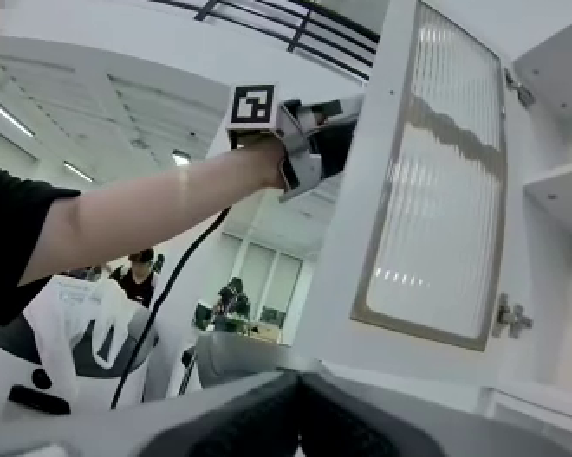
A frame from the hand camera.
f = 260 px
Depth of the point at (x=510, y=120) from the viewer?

About 36.2 centimeters

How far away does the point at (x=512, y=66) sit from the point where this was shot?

About 40.2 centimeters

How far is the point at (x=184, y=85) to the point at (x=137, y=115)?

About 153.2 centimeters

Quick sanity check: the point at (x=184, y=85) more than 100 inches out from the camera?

Nope

